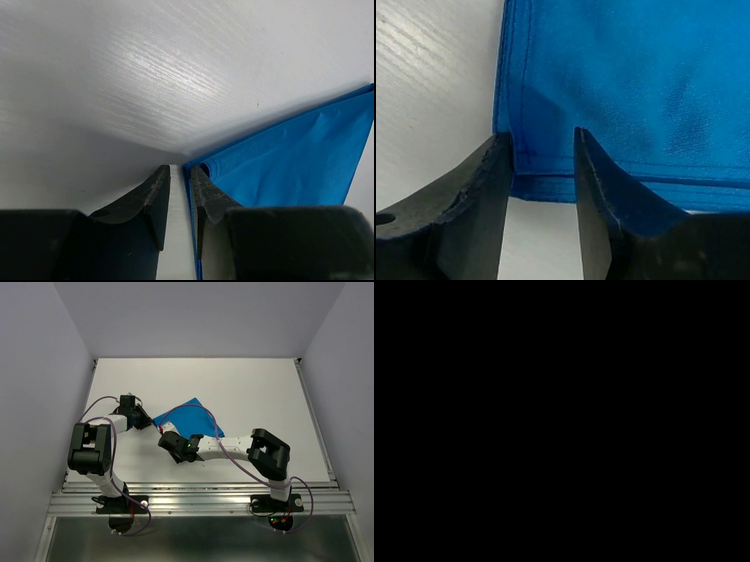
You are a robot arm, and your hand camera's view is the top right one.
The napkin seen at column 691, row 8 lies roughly 3 inches from the fingertips.
